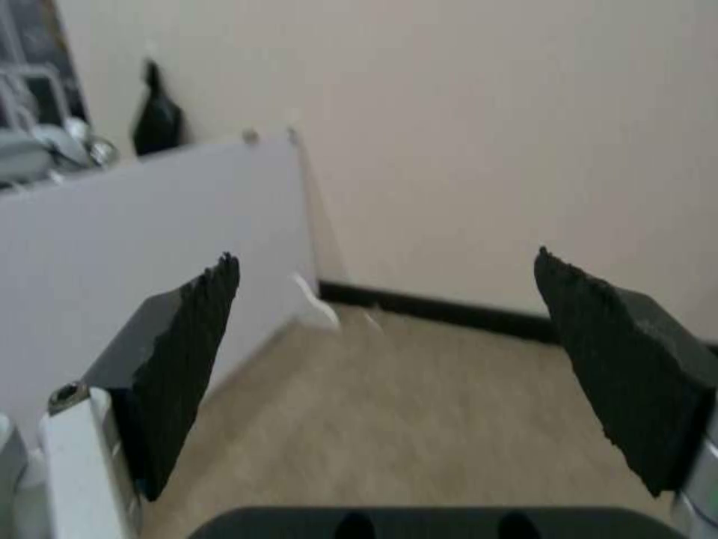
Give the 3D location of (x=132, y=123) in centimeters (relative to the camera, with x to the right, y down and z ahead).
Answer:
(-91.4, -44.3, 146.6)

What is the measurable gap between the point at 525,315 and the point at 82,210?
88.1 centimetres

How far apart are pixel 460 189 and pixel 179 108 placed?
3.330ft

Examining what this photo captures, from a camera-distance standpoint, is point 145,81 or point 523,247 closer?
point 523,247

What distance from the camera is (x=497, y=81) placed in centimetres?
72.8

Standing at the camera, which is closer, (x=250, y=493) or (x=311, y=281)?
(x=250, y=493)

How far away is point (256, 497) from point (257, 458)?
7.2cm

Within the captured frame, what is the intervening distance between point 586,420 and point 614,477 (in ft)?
0.328

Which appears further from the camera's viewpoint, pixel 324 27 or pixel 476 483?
pixel 324 27

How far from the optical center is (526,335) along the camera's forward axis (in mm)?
843

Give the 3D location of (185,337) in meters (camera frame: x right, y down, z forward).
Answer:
(-0.044, 0.013, 0.093)

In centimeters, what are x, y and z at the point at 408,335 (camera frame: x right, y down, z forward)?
(12.7, 12.4, 93.6)

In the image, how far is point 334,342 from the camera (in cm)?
95.1

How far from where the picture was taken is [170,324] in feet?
0.284

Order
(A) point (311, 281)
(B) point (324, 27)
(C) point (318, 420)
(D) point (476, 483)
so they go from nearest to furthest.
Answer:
(D) point (476, 483) < (C) point (318, 420) < (B) point (324, 27) < (A) point (311, 281)

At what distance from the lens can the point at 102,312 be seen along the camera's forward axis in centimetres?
62.3

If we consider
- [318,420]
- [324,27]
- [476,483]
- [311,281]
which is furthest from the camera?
[311,281]

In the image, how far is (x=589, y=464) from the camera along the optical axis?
577mm

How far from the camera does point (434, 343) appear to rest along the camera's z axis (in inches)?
35.11

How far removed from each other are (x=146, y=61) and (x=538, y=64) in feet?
4.210

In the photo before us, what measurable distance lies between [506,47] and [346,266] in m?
0.588

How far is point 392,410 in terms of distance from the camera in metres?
0.733

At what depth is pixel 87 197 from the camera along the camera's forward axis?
59.6 cm
